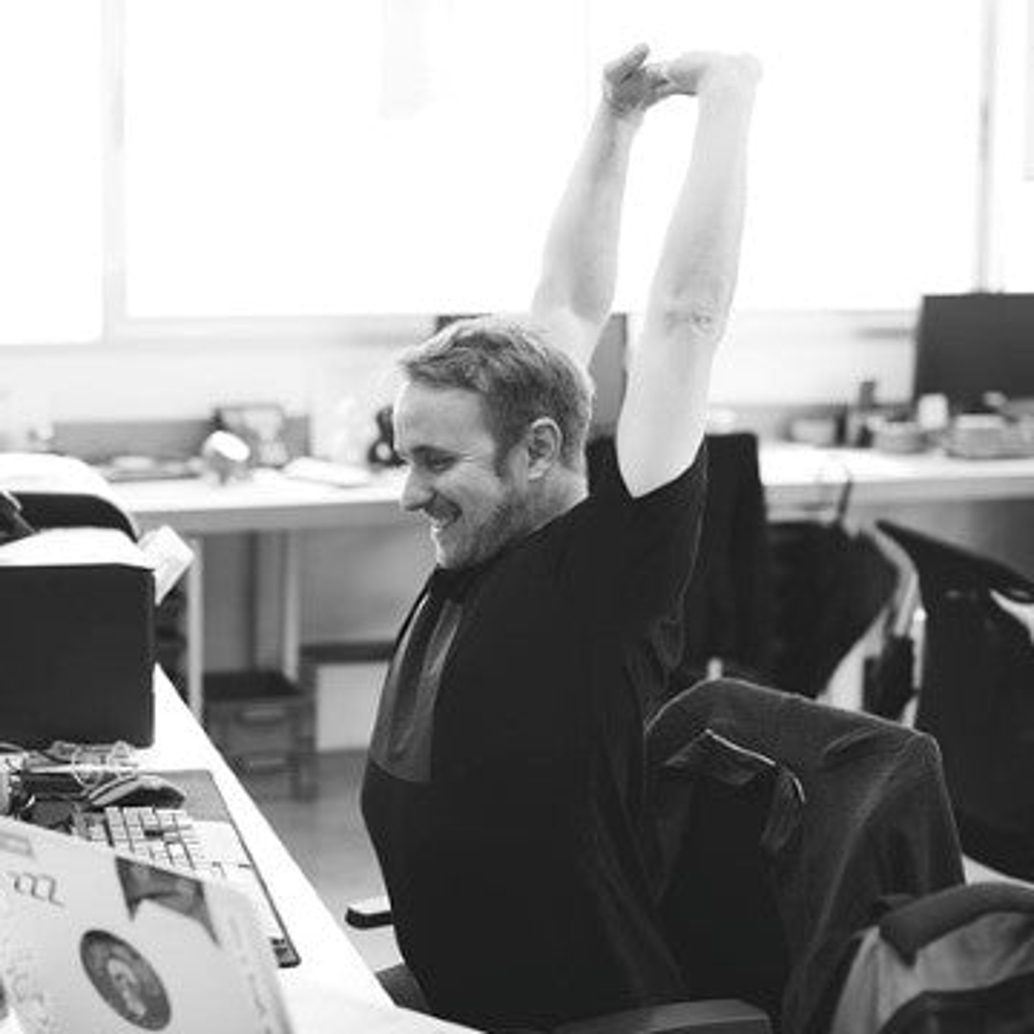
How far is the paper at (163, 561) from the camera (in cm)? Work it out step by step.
Opposite edges: (147, 532), (166, 598)
True size: about 10.4 cm
Size in pixels = sqrt((166 - 147)^2 + (598 - 532)^2) = 69 px
Focal length: about 1980 px
Distance from the camera = focal length * true size / size in pixels = 1980 * 10.4 / 69 = 298.4 cm
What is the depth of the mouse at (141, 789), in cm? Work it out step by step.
Opposite edges: (86, 796), (185, 796)
True size: about 12.3 cm
Size in pixels = 185 - 86 = 99 px
Distance from the camera = focal length * true size / size in pixels = 1980 * 12.3 / 99 = 246.0 cm
